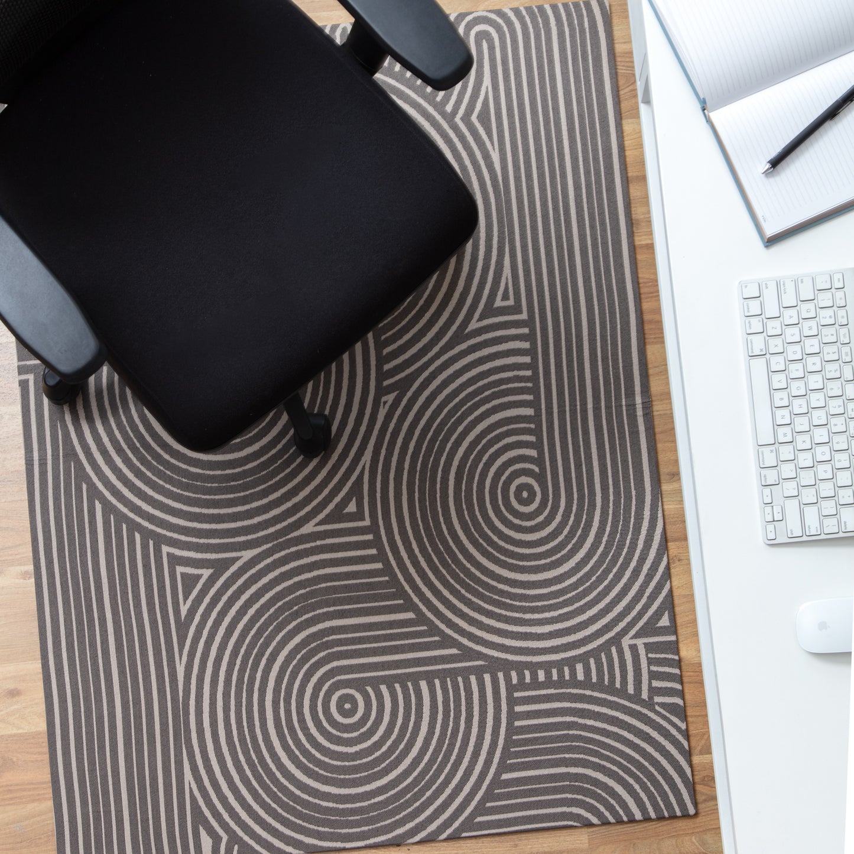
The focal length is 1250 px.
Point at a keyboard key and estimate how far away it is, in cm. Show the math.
Location: (762, 402)
Edges: (757, 359), (765, 444)
Span in the image = √((765 - 757)² + (444 - 359)²) = 85 px
Physical span ≈ 9.2 cm
Distance from the camera = focal length × physical span / span in the image = 1250 × 9.2 / 85 = 135.3 cm
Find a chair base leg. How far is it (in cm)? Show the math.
Location: (308, 428)
Edges: (291, 395), (322, 453)
Span in the image = √((322 - 291)² + (453 - 395)²) = 66 px
Physical span ≈ 9.2 cm
Distance from the camera = focal length × physical span / span in the image = 1250 × 9.2 / 66 = 174.2 cm
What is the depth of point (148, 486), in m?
1.802
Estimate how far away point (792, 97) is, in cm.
136.4
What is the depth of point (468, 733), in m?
1.763
